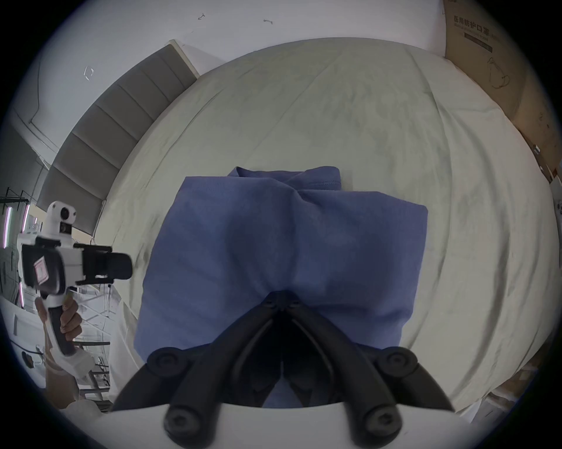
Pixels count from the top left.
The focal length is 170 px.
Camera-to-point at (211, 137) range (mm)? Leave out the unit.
238
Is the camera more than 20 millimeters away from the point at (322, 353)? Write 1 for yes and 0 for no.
1
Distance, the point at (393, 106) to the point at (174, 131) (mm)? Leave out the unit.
474
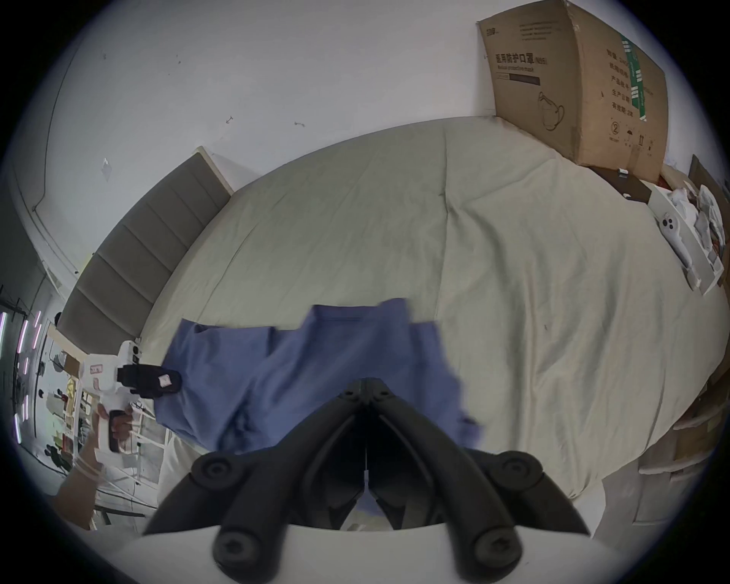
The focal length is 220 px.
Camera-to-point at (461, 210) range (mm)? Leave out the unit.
310
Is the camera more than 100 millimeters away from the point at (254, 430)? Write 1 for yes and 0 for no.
1
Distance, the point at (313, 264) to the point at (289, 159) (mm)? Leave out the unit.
943
